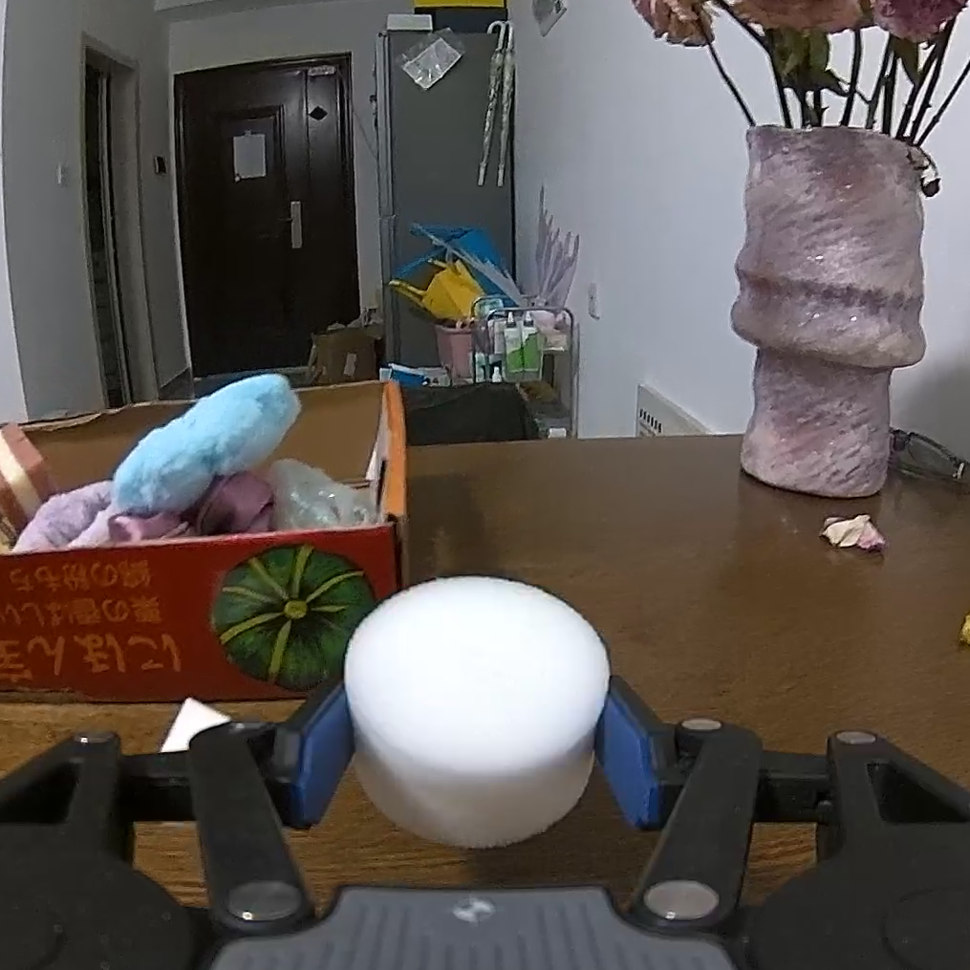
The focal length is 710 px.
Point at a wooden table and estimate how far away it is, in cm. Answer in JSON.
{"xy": [762, 600], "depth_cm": 32.4}
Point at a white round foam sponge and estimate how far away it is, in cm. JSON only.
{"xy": [477, 700], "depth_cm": 12.5}
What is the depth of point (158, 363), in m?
3.935
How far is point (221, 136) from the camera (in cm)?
395.9
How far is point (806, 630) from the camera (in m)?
0.298
